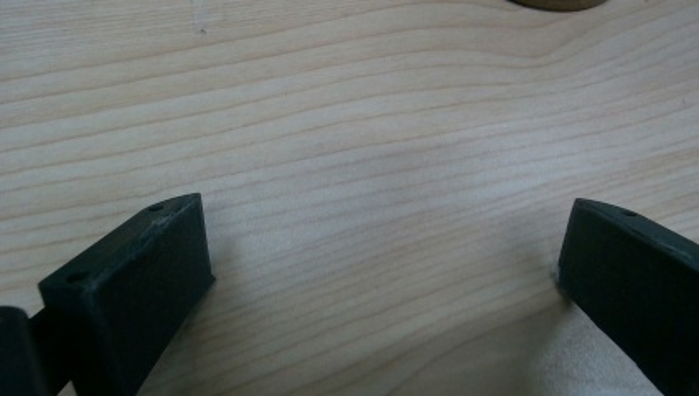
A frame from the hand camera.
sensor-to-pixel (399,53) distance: 5.0 in
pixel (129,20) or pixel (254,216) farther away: pixel (129,20)
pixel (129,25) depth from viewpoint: 5.2 in
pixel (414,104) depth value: 4.6 in
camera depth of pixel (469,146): 4.4 in
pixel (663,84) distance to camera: 4.8 in
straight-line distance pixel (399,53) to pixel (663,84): 3.6 in
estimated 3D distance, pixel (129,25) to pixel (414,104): 4.3 in
